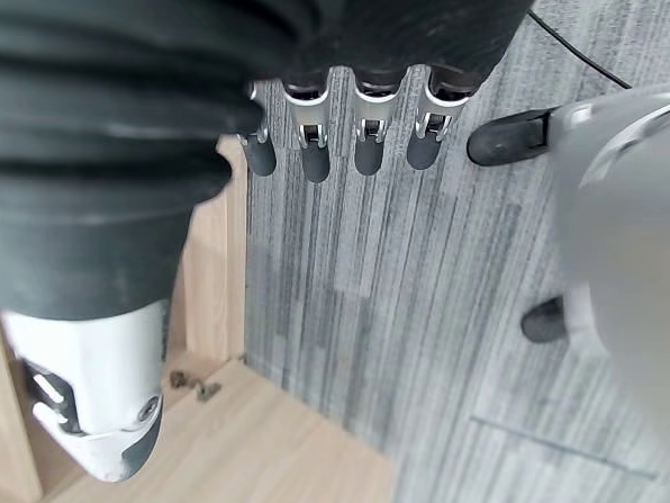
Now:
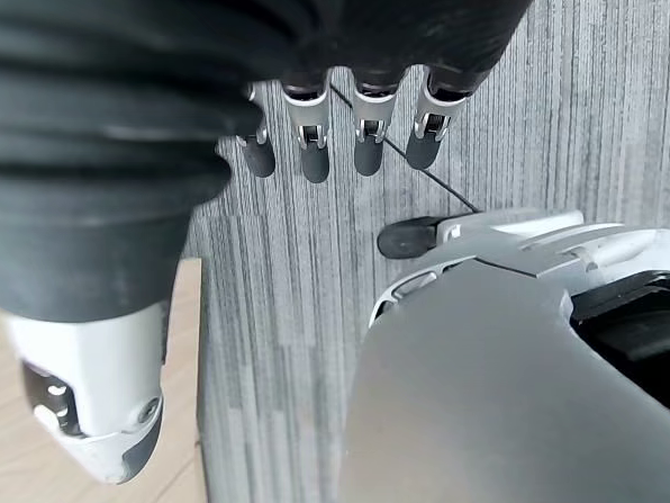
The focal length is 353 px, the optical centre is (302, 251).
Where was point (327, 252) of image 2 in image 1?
[404, 210]
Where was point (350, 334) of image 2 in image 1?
[406, 294]
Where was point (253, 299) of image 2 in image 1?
[318, 242]
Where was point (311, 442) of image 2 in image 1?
[345, 381]
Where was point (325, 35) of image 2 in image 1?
on the gripper
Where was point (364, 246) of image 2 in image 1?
[445, 211]
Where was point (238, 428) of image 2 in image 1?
[280, 353]
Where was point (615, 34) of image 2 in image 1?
out of view
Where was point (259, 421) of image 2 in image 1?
[300, 352]
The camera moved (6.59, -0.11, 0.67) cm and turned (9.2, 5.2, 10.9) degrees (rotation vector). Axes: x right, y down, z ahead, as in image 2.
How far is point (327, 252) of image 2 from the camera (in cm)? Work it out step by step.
Same point in image 1: (404, 210)
Lens distortion: small
Corrected for the turn = (404, 210) rotated by (-9.2, -5.2, -10.9) degrees = (365, 252)
Parallax in x = 365 - 327 = 38 px
Pixels from centre = 365 - 302 = 63 px
Depth = (focal length × move right - pixels from centre × move ahead) / parallax = (353 × 6.59 - 63 × 0.67) / 38 = (2326.27 - 42.21) / 38 = 2284.06 / 38 = 60.1 cm
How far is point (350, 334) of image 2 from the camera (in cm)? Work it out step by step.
Same point in image 1: (406, 294)
Lens distortion: small
Corrected for the turn = (406, 294) rotated by (-9.2, -5.2, -10.9) degrees = (386, 333)
Parallax in x = 386 - 350 = 36 px
Pixels from centre = 386 - 302 = 84 px
Depth = (focal length × move right - pixels from centre × move ahead) / parallax = (353 × 6.59 - 84 × 0.67) / 36 = (2326.27 - 56.28) / 36 = 2269.99 / 36 = 63.1 cm
